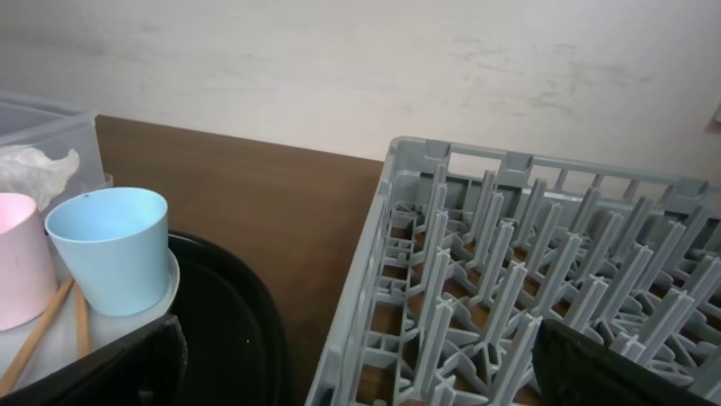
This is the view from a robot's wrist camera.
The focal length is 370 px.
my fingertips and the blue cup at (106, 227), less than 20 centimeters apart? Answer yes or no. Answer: No.
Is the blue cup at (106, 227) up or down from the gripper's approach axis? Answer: Shift down.
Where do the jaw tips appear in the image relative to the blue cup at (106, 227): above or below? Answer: In the image, the jaw tips are below the blue cup at (106, 227).
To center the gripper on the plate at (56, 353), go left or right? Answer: Looks like left.
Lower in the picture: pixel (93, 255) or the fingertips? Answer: In the picture, the fingertips appear lower than pixel (93, 255).
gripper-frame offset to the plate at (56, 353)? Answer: It's 22.0 centimeters to the left, 13.9 centimeters down and 12.1 centimeters forward.
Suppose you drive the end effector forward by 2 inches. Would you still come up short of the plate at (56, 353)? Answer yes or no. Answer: Yes.
